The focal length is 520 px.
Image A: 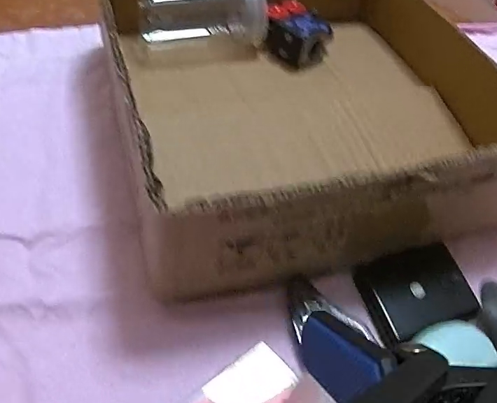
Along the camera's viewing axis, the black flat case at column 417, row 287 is 281 mm out.
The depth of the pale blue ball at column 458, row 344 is 247 mm.
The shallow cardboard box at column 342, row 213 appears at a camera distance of 242 mm.
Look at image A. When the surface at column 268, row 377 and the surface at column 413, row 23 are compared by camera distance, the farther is the surface at column 413, row 23.
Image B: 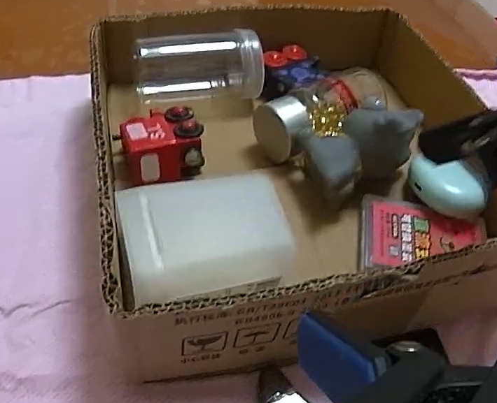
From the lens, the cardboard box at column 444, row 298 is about 258 mm away.
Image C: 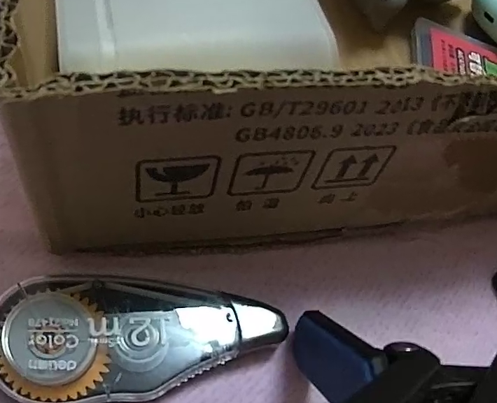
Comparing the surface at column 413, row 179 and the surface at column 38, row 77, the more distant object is the surface at column 413, row 179.
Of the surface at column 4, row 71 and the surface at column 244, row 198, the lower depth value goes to the surface at column 4, row 71.
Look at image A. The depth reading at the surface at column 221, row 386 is 227 mm.
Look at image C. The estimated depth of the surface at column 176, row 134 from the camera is 111 mm.
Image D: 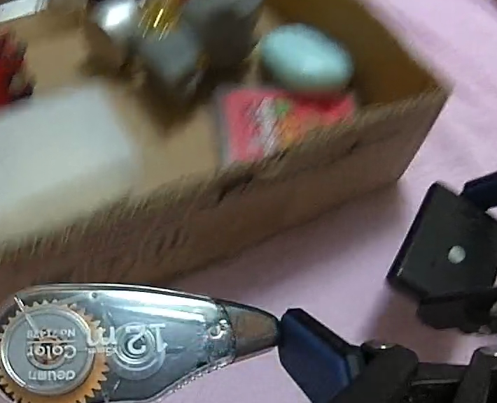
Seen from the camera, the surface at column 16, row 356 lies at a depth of 124 mm.
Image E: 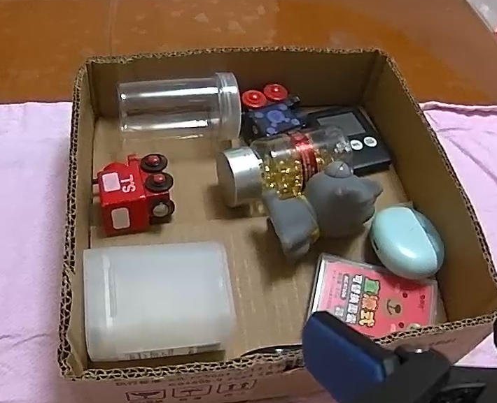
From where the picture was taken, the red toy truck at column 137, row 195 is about 327 mm away.
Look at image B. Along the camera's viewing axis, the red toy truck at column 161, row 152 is 301 mm out.
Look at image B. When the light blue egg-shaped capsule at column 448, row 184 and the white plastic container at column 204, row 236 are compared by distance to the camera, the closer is the white plastic container.
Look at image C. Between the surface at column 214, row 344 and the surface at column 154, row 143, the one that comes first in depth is the surface at column 154, row 143.
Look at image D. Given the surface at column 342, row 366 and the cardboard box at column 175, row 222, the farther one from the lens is the cardboard box at column 175, row 222.
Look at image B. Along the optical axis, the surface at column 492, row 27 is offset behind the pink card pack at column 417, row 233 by 281 mm.
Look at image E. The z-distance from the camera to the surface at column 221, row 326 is 280 mm.
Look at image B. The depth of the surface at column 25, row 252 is 291 mm.
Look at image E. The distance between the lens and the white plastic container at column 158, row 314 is 274 mm.
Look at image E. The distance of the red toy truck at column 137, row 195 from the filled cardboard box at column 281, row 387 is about 149 mm.
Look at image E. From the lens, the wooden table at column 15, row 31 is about 498 mm away.
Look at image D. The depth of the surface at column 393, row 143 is 259 mm.
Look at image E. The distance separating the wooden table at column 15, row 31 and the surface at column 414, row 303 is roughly 468 mm.
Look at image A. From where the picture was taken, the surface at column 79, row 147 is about 320 mm away.
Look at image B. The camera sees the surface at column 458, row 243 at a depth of 307 mm.
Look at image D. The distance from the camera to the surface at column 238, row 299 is 253 mm.
